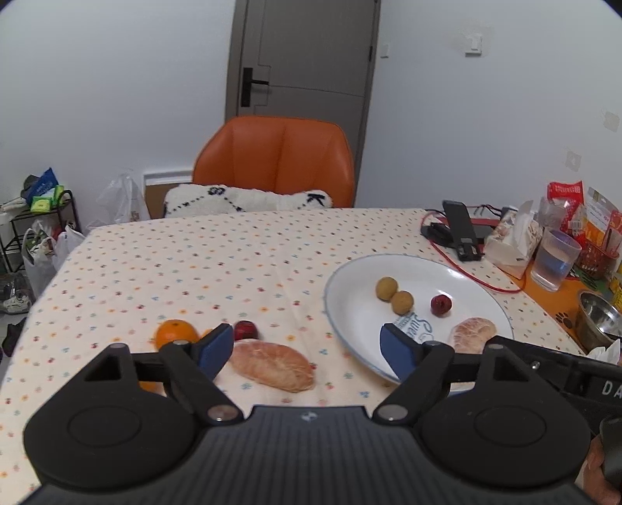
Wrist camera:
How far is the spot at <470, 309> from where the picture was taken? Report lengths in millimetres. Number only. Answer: 303
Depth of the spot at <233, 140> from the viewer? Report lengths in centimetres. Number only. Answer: 80.3
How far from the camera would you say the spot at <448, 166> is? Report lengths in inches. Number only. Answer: 44.6
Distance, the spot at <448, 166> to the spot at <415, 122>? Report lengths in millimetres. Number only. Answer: 332
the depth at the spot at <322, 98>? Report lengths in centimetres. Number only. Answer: 156.7
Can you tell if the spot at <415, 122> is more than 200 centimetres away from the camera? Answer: no
